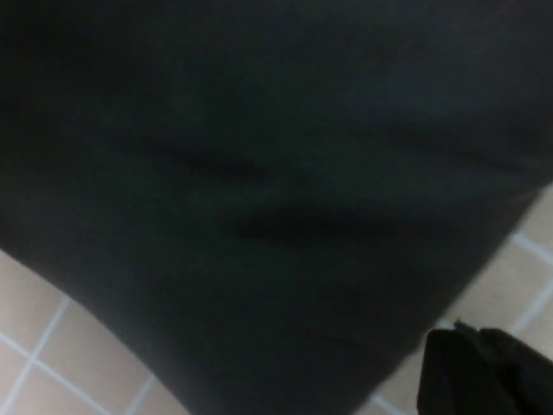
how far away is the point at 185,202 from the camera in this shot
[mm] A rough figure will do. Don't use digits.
Two hundred eighteen millimetres.

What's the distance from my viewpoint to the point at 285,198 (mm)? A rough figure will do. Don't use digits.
Two hundred seven millimetres.

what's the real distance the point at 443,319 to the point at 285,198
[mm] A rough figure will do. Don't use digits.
Seventy millimetres.

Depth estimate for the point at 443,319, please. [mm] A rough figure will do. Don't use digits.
Two hundred five millimetres.

